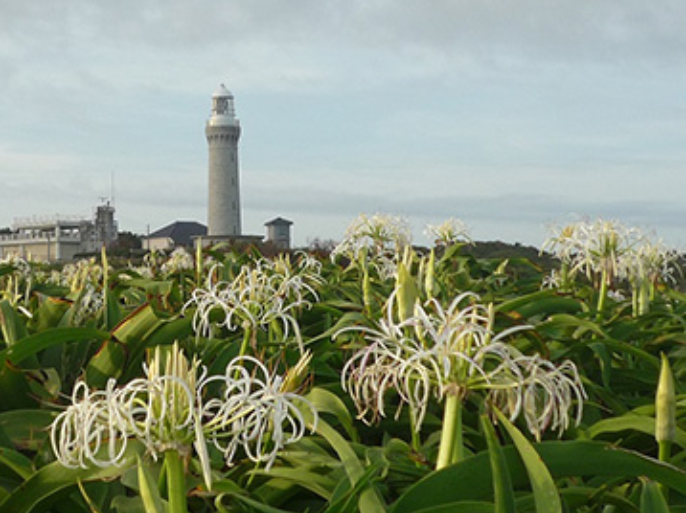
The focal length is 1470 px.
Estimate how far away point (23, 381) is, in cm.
180.8
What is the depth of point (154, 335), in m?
1.942
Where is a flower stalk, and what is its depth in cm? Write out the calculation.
Pixel: (665, 410)
Opposite edges: (665, 355), (665, 460)
Apparent span = 460 − 355 = 105 px
True span ≈ 10.6 cm
Depth = focal length × true span ÷ apparent span = 1470 × 10.6 ÷ 105 = 148.4 cm
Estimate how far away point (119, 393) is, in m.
1.259
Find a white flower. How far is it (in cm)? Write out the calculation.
Pixel: (182, 414)
Opposite edges: (52, 425), (311, 406)
Apparent span = √((311 − 52)² + (425 − 406)²) = 260 px
True span ≈ 22.3 cm
Depth = focal length × true span ÷ apparent span = 1470 × 22.3 ÷ 260 = 126.1 cm
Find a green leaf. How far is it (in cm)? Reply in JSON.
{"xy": [41, 492], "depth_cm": 146.8}
